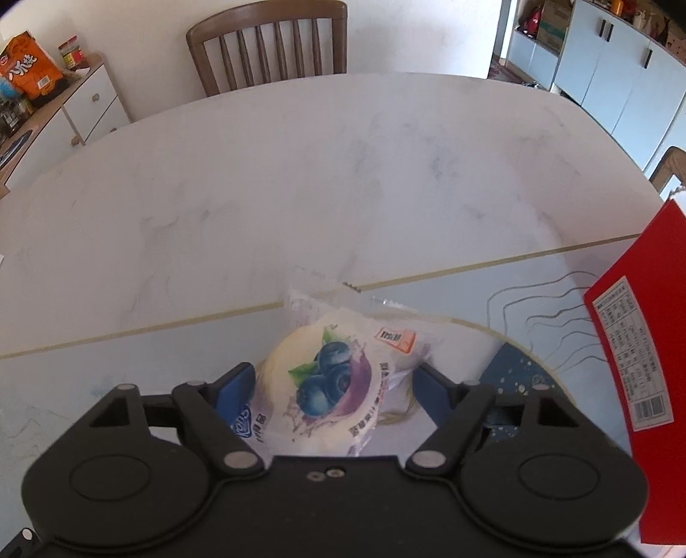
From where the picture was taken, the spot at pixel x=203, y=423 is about 6.8 centimetres away.
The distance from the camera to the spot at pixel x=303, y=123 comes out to 27.6 centimetres.
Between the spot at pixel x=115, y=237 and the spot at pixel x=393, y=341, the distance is 24.5 centimetres.
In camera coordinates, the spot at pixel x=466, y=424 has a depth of 6.9 centimetres.
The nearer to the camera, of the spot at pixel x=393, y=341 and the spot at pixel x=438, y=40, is the spot at pixel x=393, y=341.
